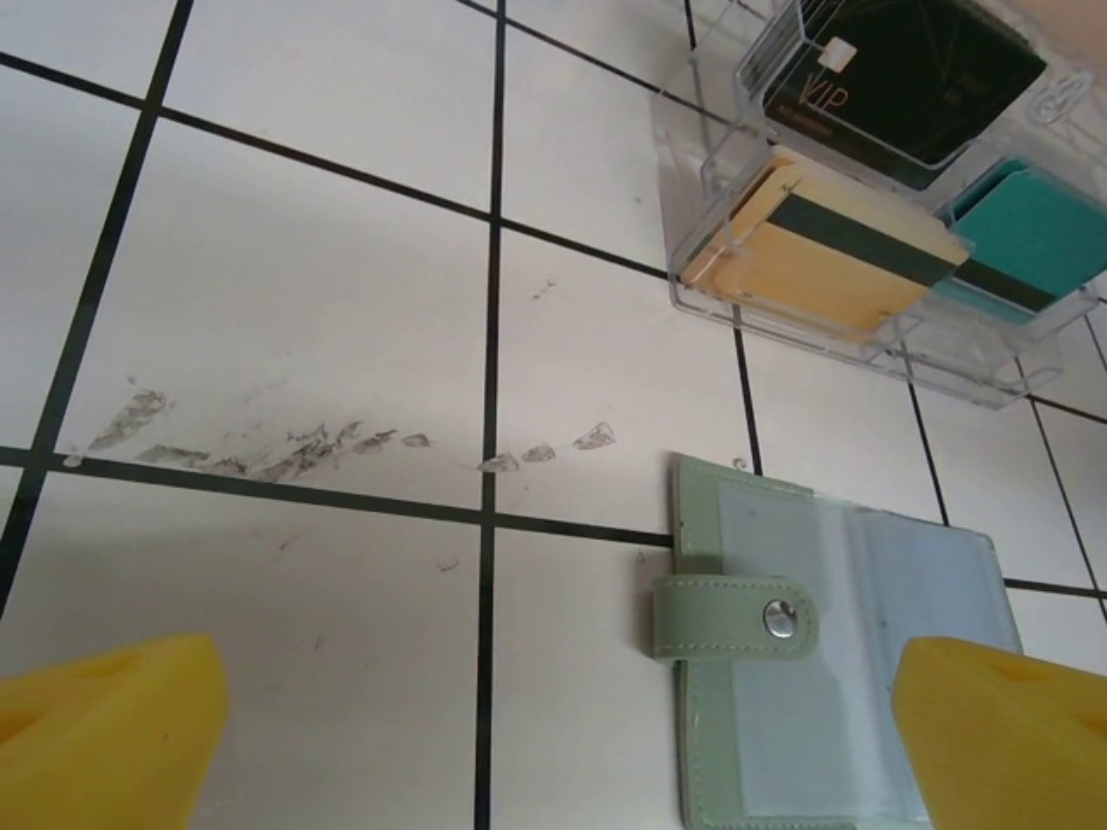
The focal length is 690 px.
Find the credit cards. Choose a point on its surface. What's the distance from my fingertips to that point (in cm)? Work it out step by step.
Where the fingertips would meet: at (560, 668), depth ≈ 9.4 cm
Credit cards: at (848, 242), depth ≈ 23.7 cm
Ahead = object depth − fingertip depth = 23.7 − 9.4 = 14.3 cm
Right of the fingertips ≈ 10.3 cm
Down from the fingertips ≈ -9.6 cm
Total distance = √(ahead² + right² + down²) = √(14.3² + 10.3² + (-9.6)²) = 20.1 cm
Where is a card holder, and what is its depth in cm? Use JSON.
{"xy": [831, 664], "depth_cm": 20.7}
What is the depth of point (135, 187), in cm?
17.0
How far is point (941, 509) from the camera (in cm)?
27.7
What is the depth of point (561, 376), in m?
0.211
